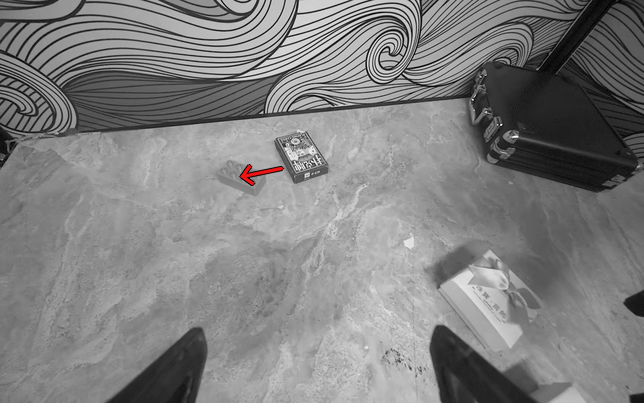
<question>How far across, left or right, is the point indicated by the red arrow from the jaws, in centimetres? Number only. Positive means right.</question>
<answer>-11.2</answer>
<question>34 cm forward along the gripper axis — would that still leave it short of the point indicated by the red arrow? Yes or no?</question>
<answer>No.</answer>
